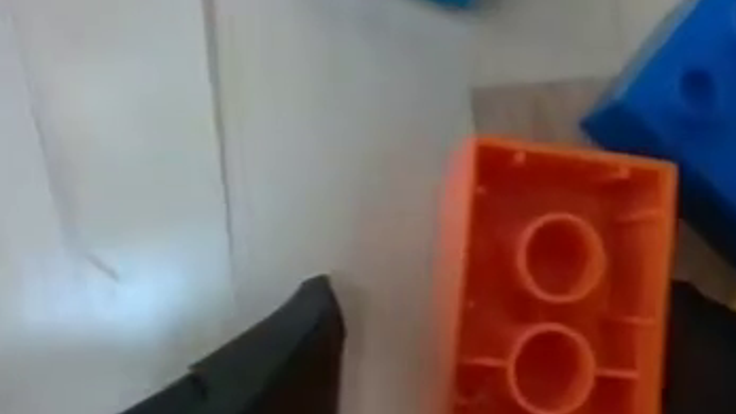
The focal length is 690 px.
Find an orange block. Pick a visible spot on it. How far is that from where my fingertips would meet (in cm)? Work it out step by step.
Where the fingertips would meet: pixel (494, 319), depth ≈ 11.0 cm
Orange block: pixel (558, 213), depth ≈ 9.7 cm
Forward = object depth - fingertip depth = 9.7 - 11.0 = -1.3 cm
Right of the fingertips ≈ 0.8 cm
Down from the fingertips ≈ -1.7 cm
Straight-line distance = √(forward² + right² + down²) = √((-1.3)² + 0.8² + (-1.7)²) = 2.3 cm
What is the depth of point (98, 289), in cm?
10.8
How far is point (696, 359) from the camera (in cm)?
8.9
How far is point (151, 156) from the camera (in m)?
0.11
